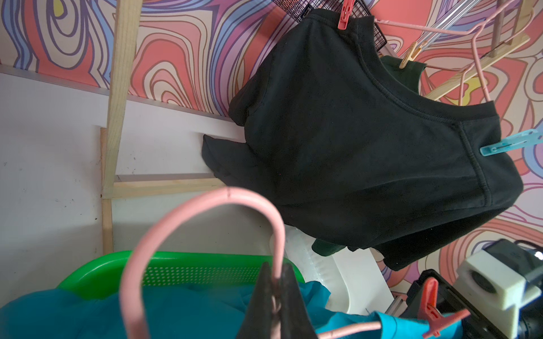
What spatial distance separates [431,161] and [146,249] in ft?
1.220

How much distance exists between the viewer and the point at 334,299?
50.2cm

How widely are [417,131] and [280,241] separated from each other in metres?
0.317

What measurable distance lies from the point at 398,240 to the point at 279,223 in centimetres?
39.4

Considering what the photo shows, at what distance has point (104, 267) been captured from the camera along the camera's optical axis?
230 mm

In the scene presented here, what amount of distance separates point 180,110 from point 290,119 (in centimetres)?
36.0

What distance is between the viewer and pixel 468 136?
0.880ft

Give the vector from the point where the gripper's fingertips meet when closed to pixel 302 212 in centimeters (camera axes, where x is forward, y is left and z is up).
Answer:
(32.8, -6.7, -4.6)

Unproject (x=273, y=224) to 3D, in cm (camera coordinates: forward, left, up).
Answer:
(7.3, 0.0, -2.1)

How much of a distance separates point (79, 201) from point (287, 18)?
22.93 inches

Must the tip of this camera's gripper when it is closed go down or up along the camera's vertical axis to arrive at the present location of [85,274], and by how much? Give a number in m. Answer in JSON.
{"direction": "down", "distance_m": 0.066}

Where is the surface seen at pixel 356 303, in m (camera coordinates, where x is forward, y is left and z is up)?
(0.576, -0.256, -0.390)

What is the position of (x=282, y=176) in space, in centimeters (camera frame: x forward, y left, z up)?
(44.4, -2.3, -2.1)

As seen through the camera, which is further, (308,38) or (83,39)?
(83,39)

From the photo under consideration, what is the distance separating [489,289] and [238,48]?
2.000ft

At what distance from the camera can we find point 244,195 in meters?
0.070

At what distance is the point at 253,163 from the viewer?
49.9 cm

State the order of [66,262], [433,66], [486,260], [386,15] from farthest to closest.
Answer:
[433,66] > [386,15] > [66,262] > [486,260]

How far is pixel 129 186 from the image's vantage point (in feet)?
1.102

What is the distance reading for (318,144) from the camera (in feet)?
1.201

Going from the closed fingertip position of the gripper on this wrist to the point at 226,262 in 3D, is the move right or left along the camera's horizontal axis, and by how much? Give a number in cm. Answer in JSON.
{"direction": "left", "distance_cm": 7.7}

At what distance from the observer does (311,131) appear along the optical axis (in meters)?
0.367

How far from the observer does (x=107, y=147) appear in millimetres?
227

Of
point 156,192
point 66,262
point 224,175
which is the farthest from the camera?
point 224,175

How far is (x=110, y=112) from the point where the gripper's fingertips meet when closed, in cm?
21.2

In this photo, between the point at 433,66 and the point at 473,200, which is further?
the point at 433,66

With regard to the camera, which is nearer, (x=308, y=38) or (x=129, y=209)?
(x=308, y=38)
